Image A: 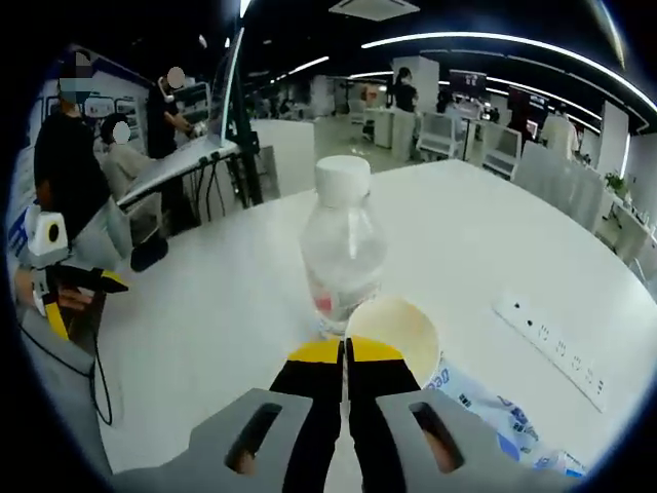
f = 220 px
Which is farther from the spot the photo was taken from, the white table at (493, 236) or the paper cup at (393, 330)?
white table
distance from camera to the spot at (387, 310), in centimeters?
14.1
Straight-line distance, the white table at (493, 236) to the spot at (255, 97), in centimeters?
509.7
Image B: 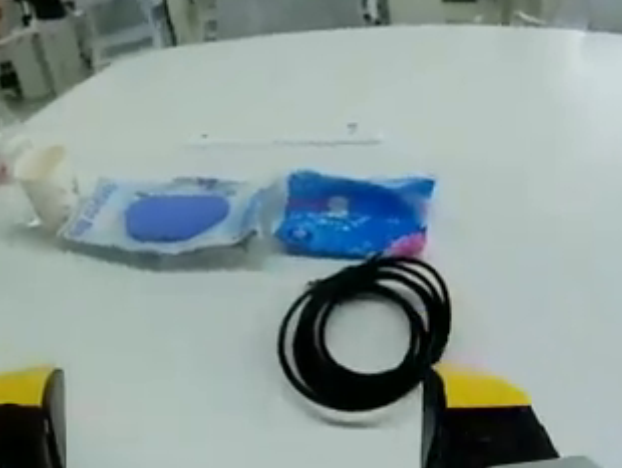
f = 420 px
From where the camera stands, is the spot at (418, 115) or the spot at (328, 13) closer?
spot at (418, 115)
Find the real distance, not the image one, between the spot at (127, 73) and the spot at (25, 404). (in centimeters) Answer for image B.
100.5
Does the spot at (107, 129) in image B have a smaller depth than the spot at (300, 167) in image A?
Yes.
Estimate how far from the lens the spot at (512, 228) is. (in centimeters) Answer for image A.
36.0
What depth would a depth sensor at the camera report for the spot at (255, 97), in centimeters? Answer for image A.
373.0
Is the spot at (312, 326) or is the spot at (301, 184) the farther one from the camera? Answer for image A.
spot at (301, 184)
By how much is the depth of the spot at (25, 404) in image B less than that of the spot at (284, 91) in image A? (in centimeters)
389.4
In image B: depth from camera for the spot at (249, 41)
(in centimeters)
97.4
